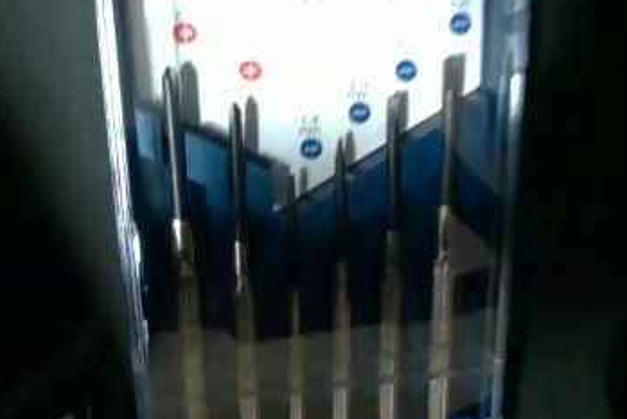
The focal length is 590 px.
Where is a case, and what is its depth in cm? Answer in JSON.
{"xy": [313, 22], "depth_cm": 10.8}
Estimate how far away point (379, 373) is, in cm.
12.5
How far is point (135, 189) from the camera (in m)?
0.111
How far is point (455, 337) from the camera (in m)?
0.127
